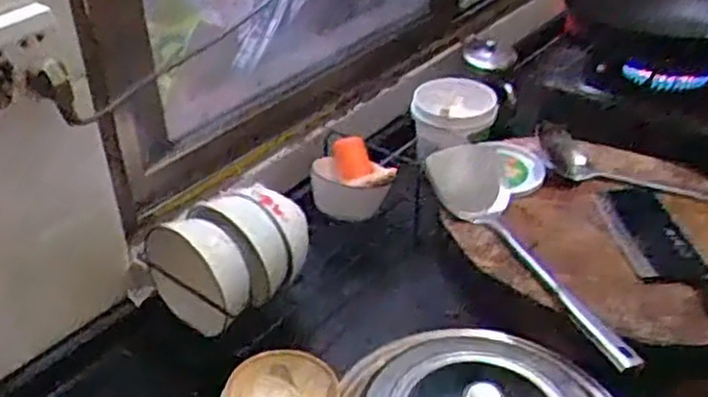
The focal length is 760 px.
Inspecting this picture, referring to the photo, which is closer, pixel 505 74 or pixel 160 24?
pixel 505 74

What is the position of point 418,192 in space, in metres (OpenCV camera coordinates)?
(0.084, -0.008, 0.997)

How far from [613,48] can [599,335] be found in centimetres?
59.7

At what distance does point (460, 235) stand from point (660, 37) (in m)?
0.57

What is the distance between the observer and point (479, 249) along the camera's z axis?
36.53 inches

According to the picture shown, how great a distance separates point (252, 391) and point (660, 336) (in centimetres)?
43.3

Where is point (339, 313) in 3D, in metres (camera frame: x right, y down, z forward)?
(-0.019, 0.145, 0.958)

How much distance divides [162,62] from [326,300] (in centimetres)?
70.7

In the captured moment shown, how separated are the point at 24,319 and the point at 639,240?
74.1 cm

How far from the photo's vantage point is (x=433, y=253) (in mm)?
984

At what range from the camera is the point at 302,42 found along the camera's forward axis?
146.7 centimetres

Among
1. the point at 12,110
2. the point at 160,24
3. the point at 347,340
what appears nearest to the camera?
the point at 12,110

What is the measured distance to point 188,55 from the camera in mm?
1420

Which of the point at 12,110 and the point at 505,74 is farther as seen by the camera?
the point at 505,74

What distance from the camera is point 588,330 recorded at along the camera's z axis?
0.82m

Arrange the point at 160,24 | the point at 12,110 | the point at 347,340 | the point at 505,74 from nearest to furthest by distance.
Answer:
the point at 12,110
the point at 347,340
the point at 505,74
the point at 160,24

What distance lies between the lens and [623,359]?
0.79 meters

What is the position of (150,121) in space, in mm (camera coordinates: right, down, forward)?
(-251, -95, 918)

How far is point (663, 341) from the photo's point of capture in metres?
0.82

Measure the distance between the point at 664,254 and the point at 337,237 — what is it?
394mm

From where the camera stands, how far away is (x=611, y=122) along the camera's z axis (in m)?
1.20

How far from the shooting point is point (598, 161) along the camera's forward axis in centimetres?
106.9

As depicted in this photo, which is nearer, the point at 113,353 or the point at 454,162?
the point at 113,353
